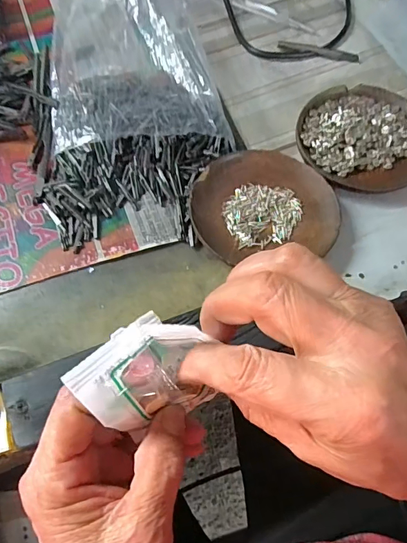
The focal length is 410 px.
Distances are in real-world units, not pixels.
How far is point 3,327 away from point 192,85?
0.850ft

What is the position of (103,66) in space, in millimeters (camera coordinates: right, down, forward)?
(-97, -194, 427)

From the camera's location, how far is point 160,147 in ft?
1.184

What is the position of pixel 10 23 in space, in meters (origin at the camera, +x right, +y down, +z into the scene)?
(-0.200, -0.251, 0.460)

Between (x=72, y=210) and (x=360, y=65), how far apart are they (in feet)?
1.032

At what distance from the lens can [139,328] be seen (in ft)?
0.535

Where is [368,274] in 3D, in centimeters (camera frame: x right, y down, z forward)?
(12.8, 0.5, 32.4)

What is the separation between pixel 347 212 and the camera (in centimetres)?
35.1

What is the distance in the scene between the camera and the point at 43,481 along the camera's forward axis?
0.513 ft

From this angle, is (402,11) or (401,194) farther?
(402,11)

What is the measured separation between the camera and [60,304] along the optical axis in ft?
1.001

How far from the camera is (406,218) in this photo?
34.9 centimetres

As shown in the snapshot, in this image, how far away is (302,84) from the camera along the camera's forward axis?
42.3cm

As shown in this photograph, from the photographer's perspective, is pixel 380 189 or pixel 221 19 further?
pixel 221 19

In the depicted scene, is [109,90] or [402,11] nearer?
[109,90]

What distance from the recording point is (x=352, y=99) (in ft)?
1.300

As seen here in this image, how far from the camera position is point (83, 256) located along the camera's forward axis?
1.061ft

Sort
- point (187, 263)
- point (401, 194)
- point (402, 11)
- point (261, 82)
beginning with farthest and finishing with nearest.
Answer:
point (402, 11) → point (261, 82) → point (401, 194) → point (187, 263)

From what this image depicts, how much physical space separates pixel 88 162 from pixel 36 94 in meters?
0.096

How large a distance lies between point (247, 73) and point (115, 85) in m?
0.134

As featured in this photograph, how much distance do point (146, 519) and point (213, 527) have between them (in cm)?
75.2

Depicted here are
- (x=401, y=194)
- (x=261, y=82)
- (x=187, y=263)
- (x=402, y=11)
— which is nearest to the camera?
(x=187, y=263)

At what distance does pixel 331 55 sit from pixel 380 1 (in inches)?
4.51
